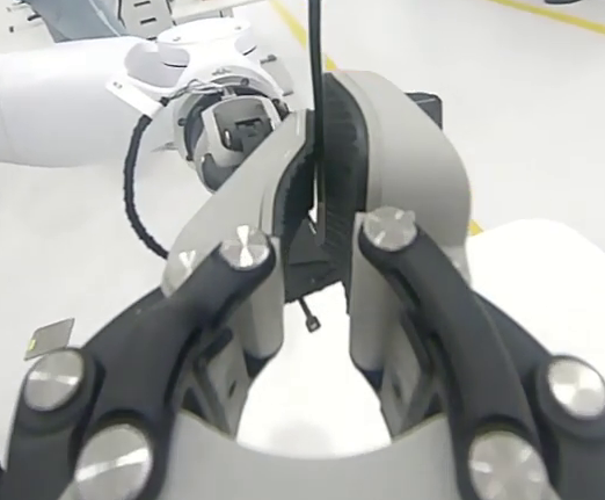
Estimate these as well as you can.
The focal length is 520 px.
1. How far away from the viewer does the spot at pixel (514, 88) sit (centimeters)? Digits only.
229.6
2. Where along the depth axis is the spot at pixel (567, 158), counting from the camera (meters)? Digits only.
1.817
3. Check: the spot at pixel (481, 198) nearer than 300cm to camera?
Yep
